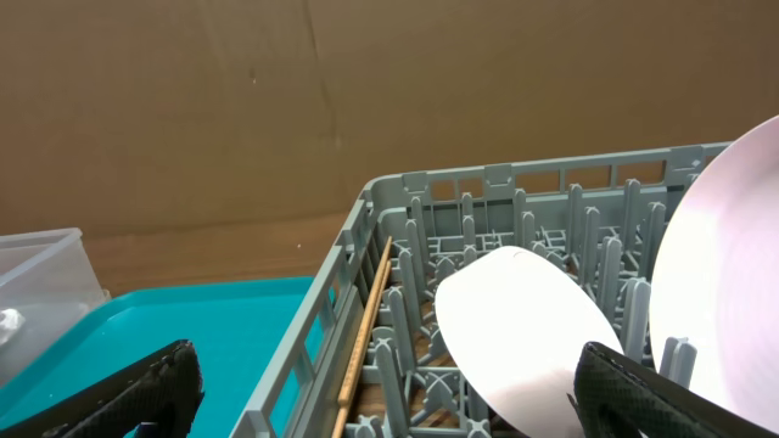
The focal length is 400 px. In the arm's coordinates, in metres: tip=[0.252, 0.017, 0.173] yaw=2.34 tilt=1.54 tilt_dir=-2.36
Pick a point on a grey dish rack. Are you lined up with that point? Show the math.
Grey dish rack: pixel (593, 229)
Where the gripper would land if lowered vertically: below the image
Offset right in the image ≈ 0.168 m
Offset up in the image ≈ 0.247 m
Image right, in the arm's axes = (cos(yaw), sin(yaw)) = (cos(2.34), sin(2.34)) = (-0.696, 0.718)
Image up, in the arm's axes = (-sin(yaw), cos(yaw)) = (-0.718, -0.696)
Move = offset right · image right + offset up · image up = 0.168 · (-0.696, 0.718) + 0.247 · (-0.718, -0.696) = (-0.294, -0.051) m
Target = tip + move = (0.252, 0.017) + (-0.294, -0.051) = (-0.042, -0.034) m
Distance to move = √((-0.294)² + (-0.051)²) = 0.298 m
Lined up (within 0.02 m)? 0.298 ≥ 0.02, so no
